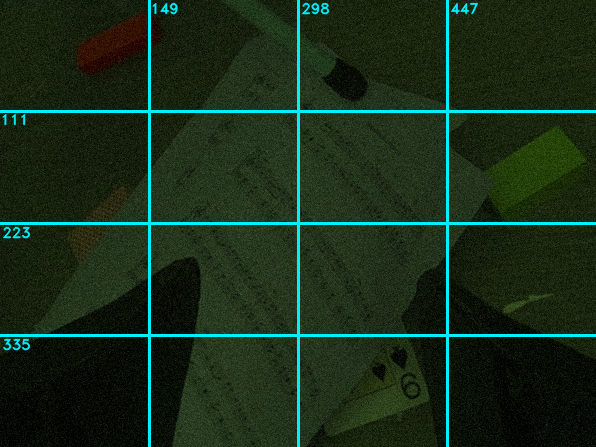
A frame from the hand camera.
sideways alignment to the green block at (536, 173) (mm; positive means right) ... 117
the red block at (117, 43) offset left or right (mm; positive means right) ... -161
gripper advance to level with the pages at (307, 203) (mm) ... 137
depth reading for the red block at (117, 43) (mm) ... 457
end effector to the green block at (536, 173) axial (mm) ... 118
